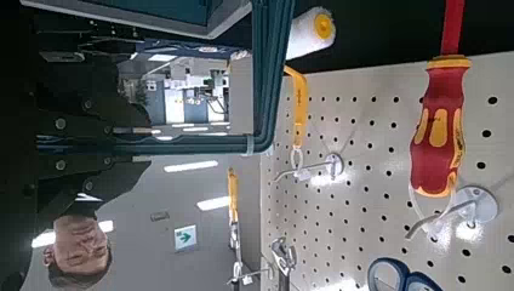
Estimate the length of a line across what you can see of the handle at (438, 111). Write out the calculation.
Physical size ~ 9.6 cm
Opposite edges: (434, 195), (442, 57)
Apparent size = sqrt((442 - 434)**2 + (195 - 57)**2) = 138 px
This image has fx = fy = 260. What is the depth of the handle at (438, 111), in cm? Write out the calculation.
Distance from the camera = focal length * physical size / apparent size = 260 * 9.6 / 138 = 18.1 cm
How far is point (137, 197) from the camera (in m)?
3.35
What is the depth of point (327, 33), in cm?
27.6
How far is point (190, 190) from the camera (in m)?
3.68
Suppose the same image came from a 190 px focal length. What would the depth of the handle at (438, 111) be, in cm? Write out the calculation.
Distance from the camera = focal length * physical size / apparent size = 190 * 9.6 / 138 = 13.2 cm
